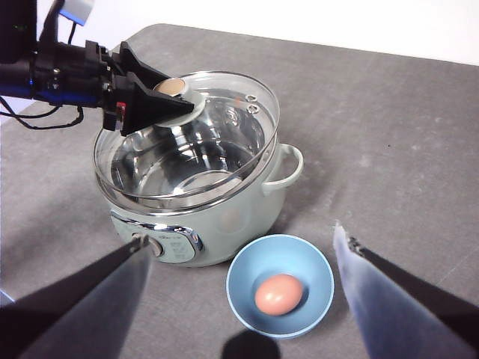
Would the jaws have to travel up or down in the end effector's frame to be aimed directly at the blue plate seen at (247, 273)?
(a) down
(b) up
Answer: (a) down
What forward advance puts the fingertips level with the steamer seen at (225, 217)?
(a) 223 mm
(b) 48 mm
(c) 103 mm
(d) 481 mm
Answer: (a) 223 mm
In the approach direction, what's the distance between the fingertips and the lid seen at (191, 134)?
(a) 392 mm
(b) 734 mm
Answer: (a) 392 mm
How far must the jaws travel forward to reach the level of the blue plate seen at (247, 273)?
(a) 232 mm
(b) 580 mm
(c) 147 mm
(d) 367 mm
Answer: (a) 232 mm
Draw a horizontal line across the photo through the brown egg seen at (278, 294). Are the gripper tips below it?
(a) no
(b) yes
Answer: (a) no
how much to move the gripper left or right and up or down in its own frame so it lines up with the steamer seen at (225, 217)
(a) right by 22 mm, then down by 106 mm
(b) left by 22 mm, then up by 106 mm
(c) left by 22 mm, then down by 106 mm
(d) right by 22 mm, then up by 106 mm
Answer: (c) left by 22 mm, then down by 106 mm
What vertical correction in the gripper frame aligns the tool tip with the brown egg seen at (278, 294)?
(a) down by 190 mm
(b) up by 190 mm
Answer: (a) down by 190 mm
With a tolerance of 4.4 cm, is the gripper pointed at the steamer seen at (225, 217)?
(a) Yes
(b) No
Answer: (b) No
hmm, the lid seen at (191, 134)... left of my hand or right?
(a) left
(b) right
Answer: (a) left
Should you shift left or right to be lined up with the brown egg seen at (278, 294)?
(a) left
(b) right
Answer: (b) right
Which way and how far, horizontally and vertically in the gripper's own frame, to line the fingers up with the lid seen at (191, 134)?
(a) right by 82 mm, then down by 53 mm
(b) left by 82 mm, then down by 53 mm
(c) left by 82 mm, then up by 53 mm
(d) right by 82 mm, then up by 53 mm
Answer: (b) left by 82 mm, then down by 53 mm
